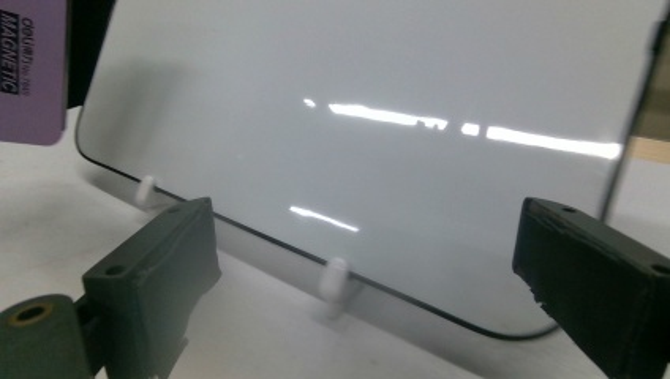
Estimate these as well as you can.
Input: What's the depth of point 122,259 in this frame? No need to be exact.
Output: 64 millimetres from the camera.
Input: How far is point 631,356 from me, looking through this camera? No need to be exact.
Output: Depth: 64 millimetres.
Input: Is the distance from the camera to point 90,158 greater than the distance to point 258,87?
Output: Yes
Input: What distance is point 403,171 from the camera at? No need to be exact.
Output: Its depth is about 179 millimetres.
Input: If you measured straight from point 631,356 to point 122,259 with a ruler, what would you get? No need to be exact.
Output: 97 millimetres
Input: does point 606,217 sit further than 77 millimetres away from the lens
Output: Yes
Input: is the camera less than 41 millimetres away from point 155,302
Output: No
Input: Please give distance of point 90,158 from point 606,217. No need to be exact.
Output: Approximately 360 millimetres.
